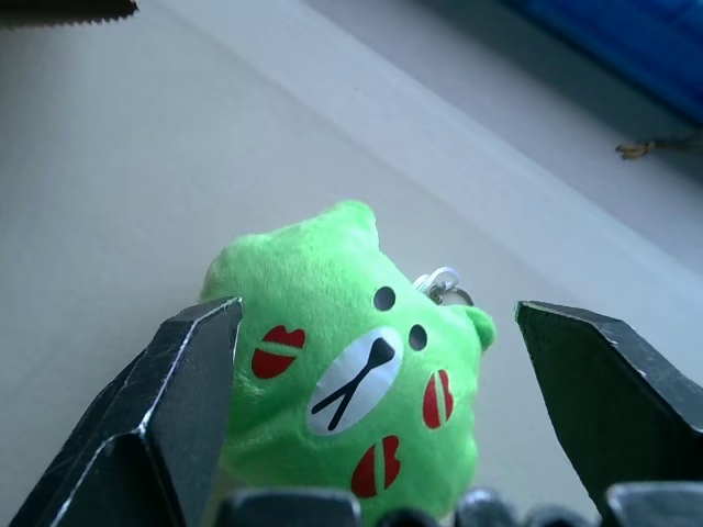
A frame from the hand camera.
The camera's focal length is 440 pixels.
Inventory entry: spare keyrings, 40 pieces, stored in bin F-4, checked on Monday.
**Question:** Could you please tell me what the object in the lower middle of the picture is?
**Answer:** A green plush bear

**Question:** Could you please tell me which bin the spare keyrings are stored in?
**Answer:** Bin F-4

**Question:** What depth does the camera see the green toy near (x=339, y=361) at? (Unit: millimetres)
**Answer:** Roughly 115 millimeters.

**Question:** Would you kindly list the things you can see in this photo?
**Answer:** Green plush bear, metal ring, dark gripper jaws, blue object, brown jagged-edged object, pale surface

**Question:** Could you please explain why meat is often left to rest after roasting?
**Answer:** Resting helps the meat hold on to its juices when it is cut.

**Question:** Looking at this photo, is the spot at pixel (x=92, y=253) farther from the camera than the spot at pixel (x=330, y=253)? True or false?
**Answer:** True.

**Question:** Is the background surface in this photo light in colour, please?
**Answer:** Yes, the background surface is pale.

